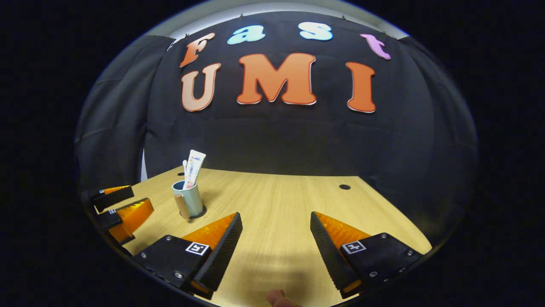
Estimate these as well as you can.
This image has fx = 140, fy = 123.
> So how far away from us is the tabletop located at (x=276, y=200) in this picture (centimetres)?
Around 44.0 centimetres.
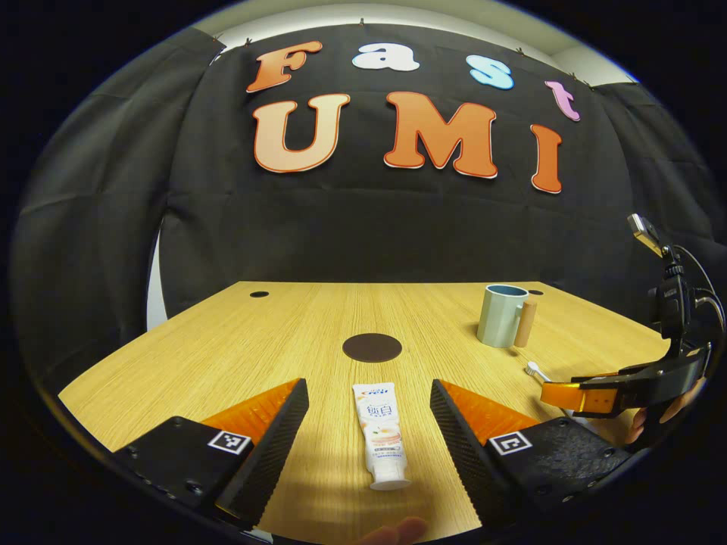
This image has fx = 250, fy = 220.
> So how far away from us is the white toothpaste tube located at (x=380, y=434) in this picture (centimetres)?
Around 18.9 centimetres.
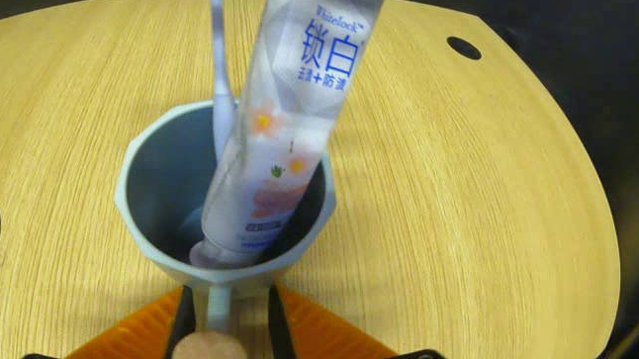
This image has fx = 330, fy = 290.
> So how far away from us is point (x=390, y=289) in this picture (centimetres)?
Around 19.7 centimetres.
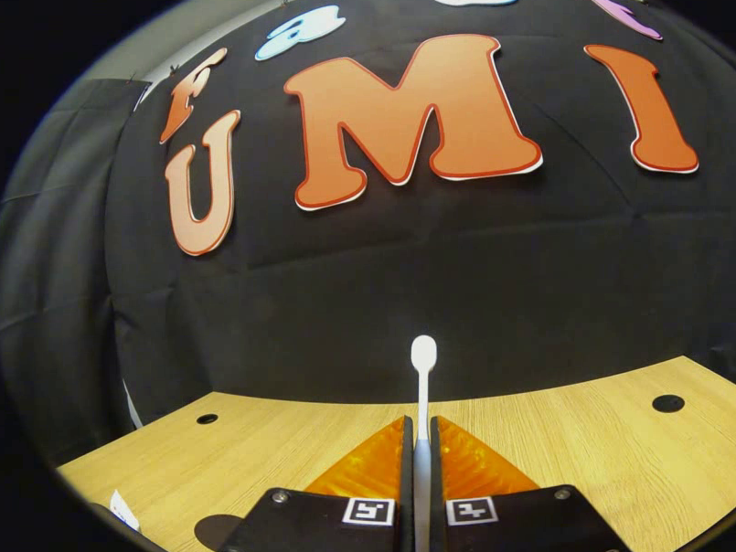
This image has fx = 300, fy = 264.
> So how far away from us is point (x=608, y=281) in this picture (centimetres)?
Around 30.1 centimetres.
